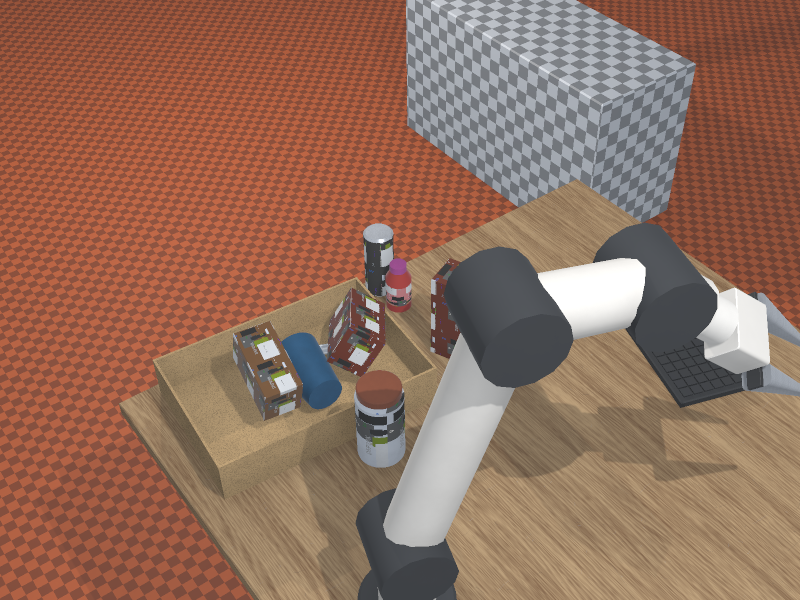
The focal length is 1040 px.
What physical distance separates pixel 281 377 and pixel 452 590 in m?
0.42

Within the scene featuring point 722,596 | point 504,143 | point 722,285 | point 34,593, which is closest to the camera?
point 722,596

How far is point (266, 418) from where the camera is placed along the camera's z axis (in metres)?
1.62

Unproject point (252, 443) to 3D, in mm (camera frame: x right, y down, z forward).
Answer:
(-233, 227, 1643)

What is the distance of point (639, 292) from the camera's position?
44.65 inches

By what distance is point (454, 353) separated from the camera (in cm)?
112.5

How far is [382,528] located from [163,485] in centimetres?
123.0

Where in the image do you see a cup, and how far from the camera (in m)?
(313, 370), 1.653 m

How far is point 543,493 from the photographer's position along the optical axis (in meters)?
1.57

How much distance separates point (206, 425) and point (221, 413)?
0.03 m

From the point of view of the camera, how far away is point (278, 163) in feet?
10.94

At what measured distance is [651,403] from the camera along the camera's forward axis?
169.7 cm

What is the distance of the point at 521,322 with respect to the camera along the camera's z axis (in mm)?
1027

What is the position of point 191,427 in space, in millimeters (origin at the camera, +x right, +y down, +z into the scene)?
(-319, 195, 1591)

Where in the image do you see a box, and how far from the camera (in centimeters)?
(356, 332), 165.5 centimeters

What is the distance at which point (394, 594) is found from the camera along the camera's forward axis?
1.28 metres

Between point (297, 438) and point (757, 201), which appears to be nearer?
point (297, 438)

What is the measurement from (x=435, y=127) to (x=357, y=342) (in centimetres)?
179.5

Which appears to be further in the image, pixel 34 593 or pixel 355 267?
pixel 355 267
